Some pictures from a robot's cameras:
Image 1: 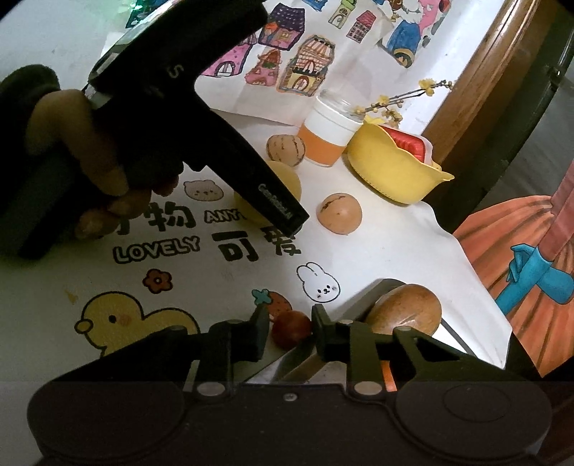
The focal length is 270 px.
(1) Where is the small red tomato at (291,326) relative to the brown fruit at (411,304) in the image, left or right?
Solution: Left.
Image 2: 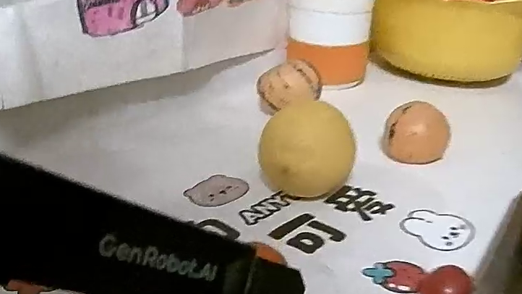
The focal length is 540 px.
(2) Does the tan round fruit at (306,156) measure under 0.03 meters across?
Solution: Nope.
